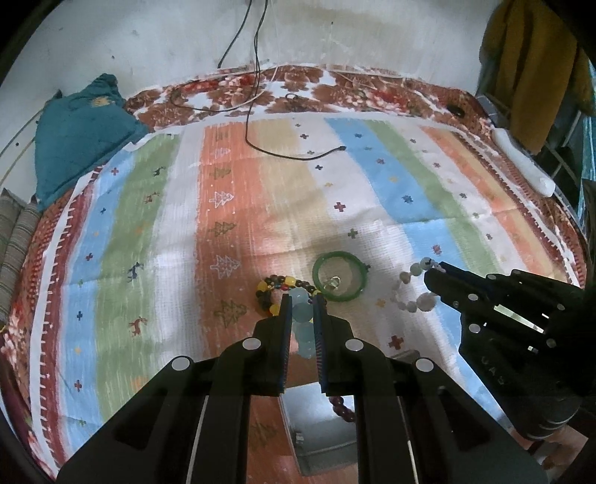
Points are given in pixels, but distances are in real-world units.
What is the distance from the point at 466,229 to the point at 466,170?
0.274m

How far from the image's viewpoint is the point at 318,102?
618 millimetres

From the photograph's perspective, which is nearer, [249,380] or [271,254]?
[249,380]

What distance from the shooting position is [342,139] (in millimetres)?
501

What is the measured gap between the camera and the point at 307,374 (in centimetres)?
22.9

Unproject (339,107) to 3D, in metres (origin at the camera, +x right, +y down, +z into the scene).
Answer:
(0.116, -0.432, 0.616)

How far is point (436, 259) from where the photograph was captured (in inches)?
12.96

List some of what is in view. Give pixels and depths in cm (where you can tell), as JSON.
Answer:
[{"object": "pale blue bead bracelet", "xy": [304, 347]}, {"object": "striped cloth", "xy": [231, 193], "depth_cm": 37.4}, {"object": "black cable", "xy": [301, 159]}, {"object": "shallow tray", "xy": [319, 427], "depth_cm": 19.2}, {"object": "white roll", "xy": [520, 163]}, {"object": "hanging yellow cloth", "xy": [532, 66]}]

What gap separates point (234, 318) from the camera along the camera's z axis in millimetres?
258

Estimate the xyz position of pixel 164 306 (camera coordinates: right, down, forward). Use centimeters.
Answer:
(-18.0, 8.0, 25.2)

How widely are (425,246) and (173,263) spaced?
38.9 centimetres

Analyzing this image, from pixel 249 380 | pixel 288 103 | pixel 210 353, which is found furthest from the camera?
pixel 288 103

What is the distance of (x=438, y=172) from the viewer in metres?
0.477

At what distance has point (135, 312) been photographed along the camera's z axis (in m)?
0.243

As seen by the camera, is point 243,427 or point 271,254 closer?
point 243,427

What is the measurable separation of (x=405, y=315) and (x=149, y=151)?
624 mm

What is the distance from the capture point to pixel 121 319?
0.764 feet

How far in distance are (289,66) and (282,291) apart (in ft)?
2.739
